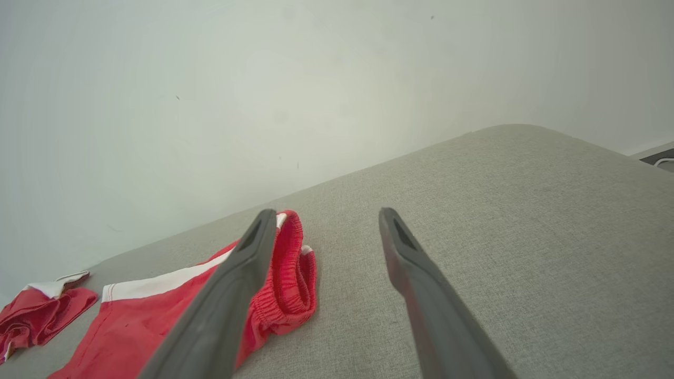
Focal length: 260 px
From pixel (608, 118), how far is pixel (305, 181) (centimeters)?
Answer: The actual distance between pixel (608, 118) and pixel (305, 181) is close to 72.8 centimeters.
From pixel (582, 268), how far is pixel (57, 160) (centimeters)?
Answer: The actual distance between pixel (582, 268) and pixel (57, 160) is close to 96.3 centimeters.
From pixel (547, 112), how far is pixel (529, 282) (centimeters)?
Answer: The actual distance between pixel (547, 112) and pixel (529, 282) is close to 55.8 centimeters.
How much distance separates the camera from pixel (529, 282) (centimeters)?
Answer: Relative to the camera, pixel (529, 282) sits at a depth of 18.8 centimeters.
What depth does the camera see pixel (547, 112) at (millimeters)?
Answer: Along the camera's viewing axis, pixel (547, 112) is 567 millimeters out.
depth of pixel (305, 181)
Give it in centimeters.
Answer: The z-distance from the camera to pixel (305, 181) is 63.4 centimeters.
